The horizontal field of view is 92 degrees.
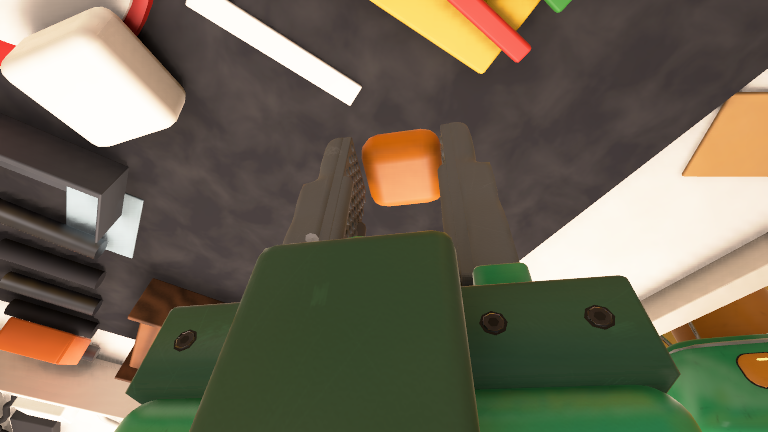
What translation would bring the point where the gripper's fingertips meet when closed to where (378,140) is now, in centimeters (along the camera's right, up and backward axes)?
(-0.9, 0.8, -0.1)

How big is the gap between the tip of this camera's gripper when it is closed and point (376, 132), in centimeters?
21.4

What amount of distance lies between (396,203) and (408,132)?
0.033 meters

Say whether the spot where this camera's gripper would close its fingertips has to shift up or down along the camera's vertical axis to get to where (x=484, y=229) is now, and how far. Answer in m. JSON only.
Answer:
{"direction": "down", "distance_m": 0.027}

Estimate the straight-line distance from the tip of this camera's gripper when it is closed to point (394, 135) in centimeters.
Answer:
1.1

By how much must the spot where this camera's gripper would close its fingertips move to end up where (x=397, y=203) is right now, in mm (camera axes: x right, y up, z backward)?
(-1, -18, -15)

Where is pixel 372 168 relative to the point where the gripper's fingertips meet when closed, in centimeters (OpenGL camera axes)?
(-1.2, -0.3, -0.3)

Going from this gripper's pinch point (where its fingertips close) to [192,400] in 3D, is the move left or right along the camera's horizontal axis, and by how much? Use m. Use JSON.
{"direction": "left", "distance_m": 0.041}

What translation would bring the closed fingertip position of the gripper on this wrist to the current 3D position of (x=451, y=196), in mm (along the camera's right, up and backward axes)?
(13, -18, 45)

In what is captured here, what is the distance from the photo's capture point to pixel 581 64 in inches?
12.21

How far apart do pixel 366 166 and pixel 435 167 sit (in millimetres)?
29

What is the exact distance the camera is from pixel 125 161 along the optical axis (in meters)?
0.401

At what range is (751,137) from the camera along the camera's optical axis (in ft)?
1.162

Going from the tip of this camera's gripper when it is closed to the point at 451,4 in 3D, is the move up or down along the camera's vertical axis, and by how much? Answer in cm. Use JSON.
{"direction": "up", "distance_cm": 12.3}

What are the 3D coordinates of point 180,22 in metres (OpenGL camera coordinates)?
(-0.166, 0.158, -0.305)

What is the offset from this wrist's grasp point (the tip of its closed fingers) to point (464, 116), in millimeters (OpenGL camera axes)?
(68, 68, -190)

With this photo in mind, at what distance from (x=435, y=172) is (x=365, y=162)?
3.0 cm

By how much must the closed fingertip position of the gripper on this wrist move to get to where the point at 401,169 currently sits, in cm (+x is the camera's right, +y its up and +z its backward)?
(0.1, -0.4, -0.2)

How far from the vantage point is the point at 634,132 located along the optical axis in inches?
13.68

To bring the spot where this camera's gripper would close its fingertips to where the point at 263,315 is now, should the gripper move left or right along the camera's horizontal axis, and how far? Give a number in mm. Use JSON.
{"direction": "left", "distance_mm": 23}
